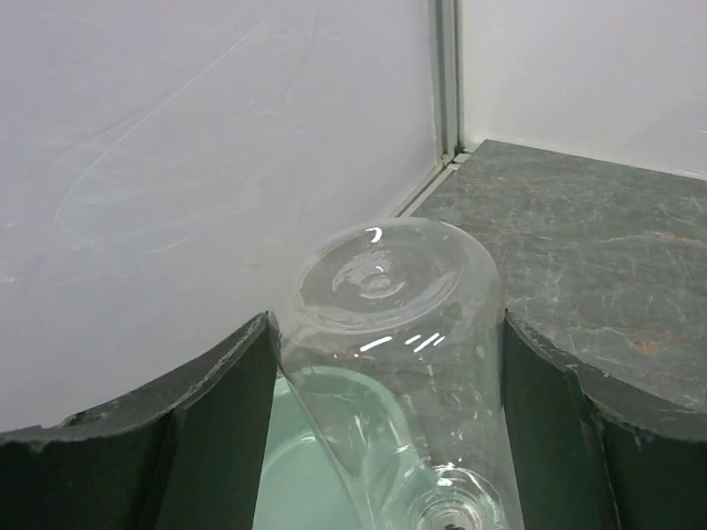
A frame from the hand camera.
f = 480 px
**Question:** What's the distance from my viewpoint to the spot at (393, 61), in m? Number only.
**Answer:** 0.529

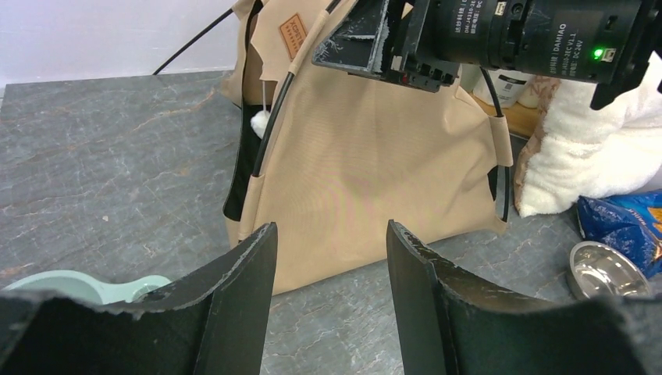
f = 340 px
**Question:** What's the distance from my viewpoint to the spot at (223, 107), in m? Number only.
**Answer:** 0.655

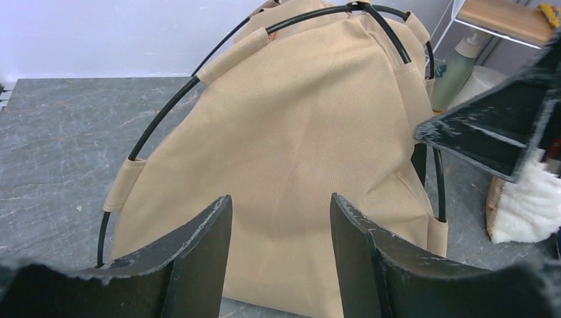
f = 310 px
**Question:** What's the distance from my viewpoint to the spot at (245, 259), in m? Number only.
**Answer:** 0.365

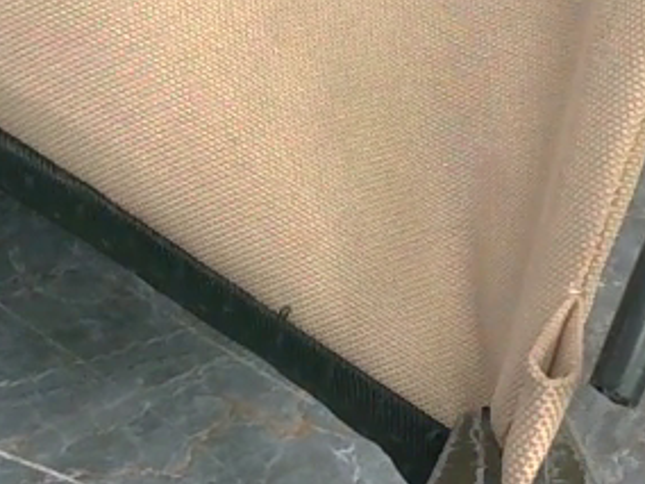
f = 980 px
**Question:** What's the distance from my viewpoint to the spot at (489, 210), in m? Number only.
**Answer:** 0.138

